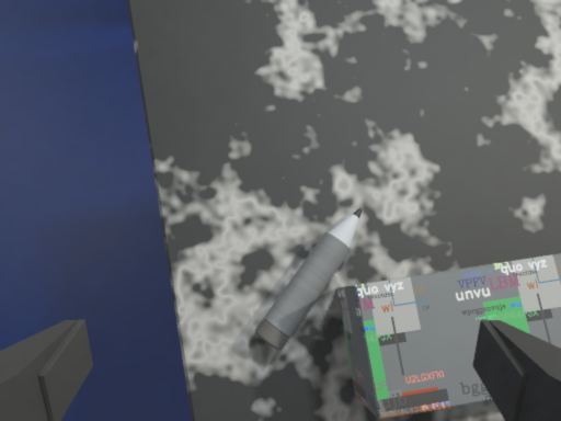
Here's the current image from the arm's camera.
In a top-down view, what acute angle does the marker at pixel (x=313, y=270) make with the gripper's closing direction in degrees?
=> approximately 54 degrees
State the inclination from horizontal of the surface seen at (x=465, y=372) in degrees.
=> approximately 0 degrees
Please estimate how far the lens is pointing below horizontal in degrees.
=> approximately 79 degrees
